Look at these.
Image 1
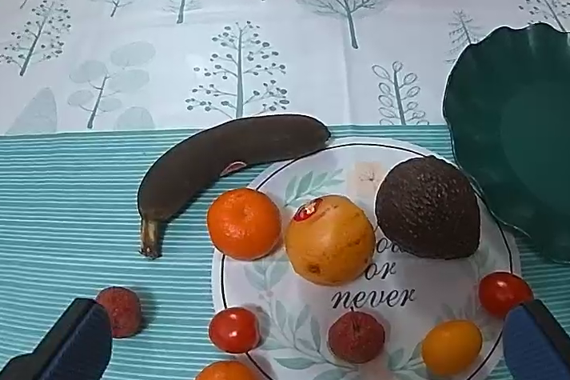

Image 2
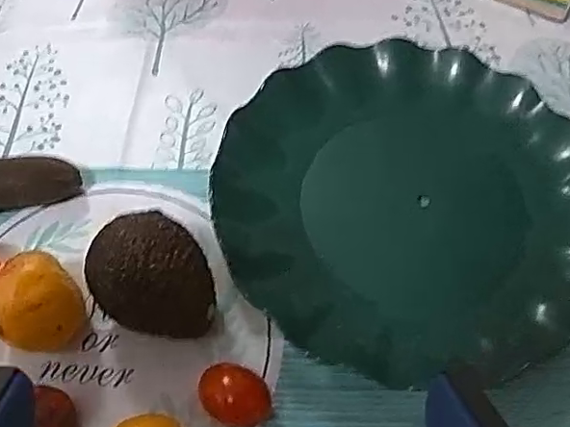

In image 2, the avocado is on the left.
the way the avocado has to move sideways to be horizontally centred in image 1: left.
